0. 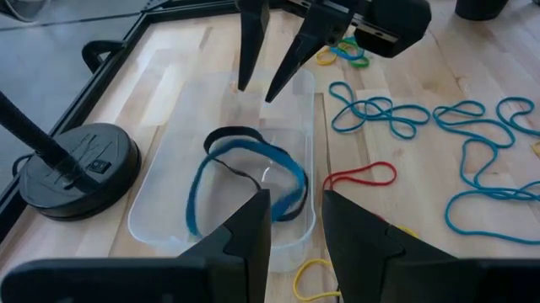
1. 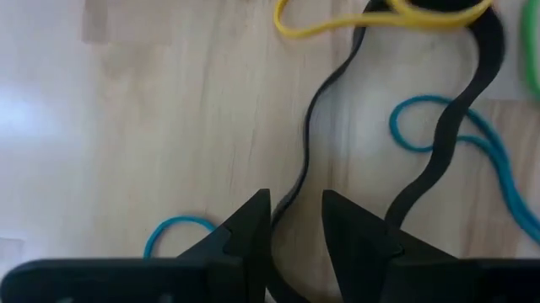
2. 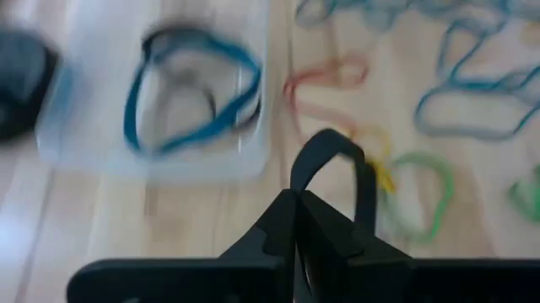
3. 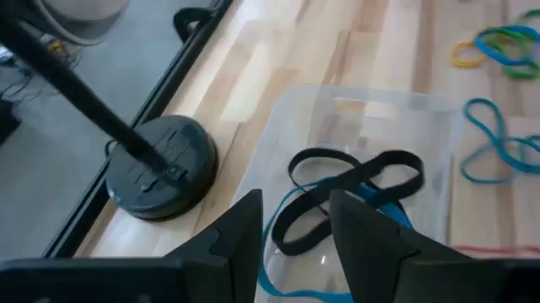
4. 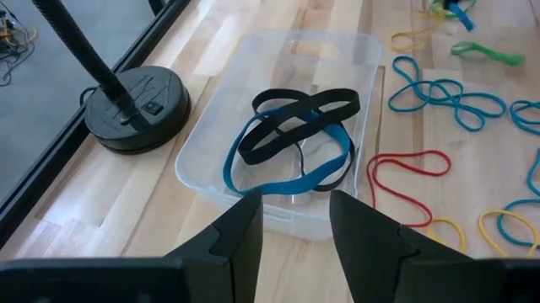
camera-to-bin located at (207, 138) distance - 0.33 m
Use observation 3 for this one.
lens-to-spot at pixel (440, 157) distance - 0.26 m
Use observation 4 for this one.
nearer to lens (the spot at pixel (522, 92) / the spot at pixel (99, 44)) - the spot at pixel (522, 92)
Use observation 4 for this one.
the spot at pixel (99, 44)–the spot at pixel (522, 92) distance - 2.51 m
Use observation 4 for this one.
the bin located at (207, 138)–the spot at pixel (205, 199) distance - 0.08 m
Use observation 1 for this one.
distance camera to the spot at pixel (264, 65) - 0.12 m
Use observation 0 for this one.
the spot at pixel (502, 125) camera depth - 0.30 m
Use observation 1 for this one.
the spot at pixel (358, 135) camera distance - 0.12 m
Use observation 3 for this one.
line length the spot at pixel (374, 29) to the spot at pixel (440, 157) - 0.21 m
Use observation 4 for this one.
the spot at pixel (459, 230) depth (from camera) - 0.23 m
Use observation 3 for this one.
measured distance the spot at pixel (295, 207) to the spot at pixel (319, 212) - 0.03 m
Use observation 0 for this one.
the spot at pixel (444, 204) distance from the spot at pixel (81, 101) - 0.50 m
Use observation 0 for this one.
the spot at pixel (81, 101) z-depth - 0.42 m
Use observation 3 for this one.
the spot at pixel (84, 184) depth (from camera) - 1.56 m
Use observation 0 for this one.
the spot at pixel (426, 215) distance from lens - 0.25 m
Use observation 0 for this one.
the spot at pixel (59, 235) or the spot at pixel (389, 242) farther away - the spot at pixel (59, 235)
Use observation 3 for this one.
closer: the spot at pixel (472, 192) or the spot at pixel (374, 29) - the spot at pixel (472, 192)
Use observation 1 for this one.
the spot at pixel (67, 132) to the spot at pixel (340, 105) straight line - 0.13 m
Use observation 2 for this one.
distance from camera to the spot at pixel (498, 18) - 0.25 m
